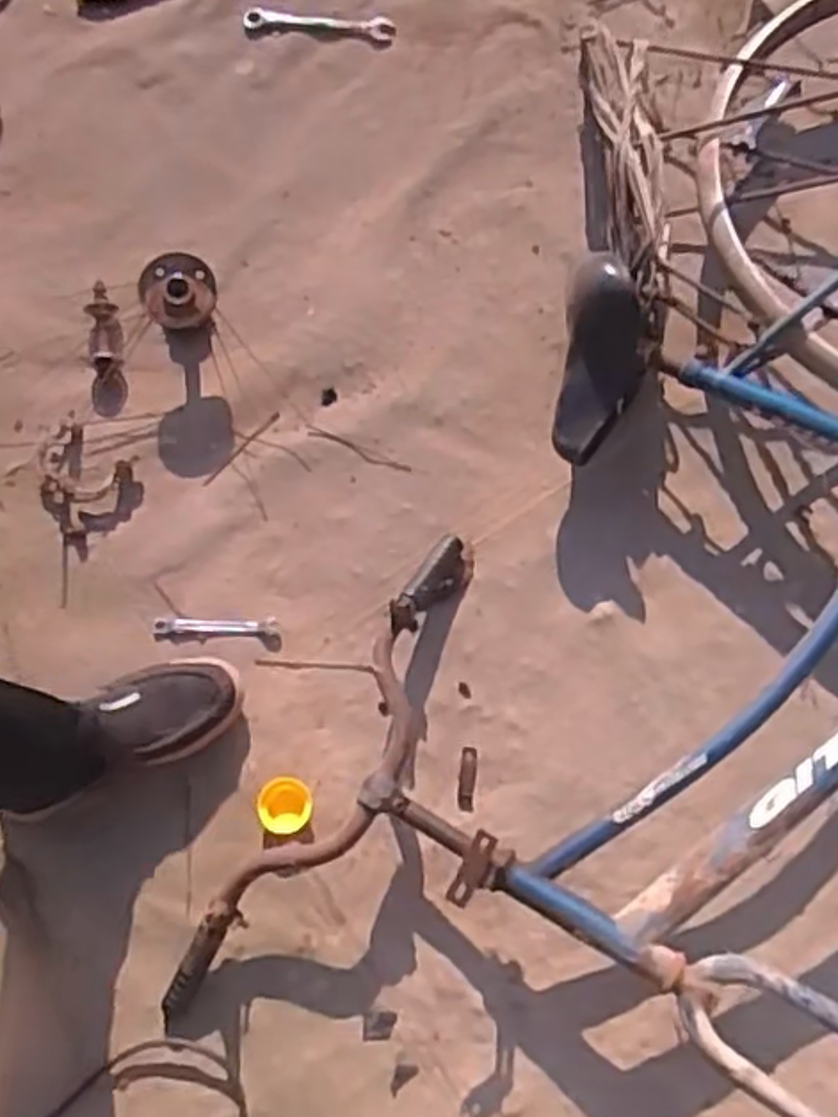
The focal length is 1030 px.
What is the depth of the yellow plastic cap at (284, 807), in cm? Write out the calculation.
Opposite edges: (284, 776), (284, 838)
Actual size parallel to the image plane ~ 6.7 cm
Size in pixels = 838 - 776 = 62 px
Distance from the camera = focal length * actual size / size in pixels = 1030 * 6.7 / 62 = 111.3 cm
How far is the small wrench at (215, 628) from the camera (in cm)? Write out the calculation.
Opposite edges: (153, 629), (278, 629)
Actual size parallel to the image plane ~ 13.8 cm
Size in pixels = 278 - 153 = 125 px
Distance from the camera = focal length * actual size / size in pixels = 1030 * 13.8 / 125 = 113.7 cm
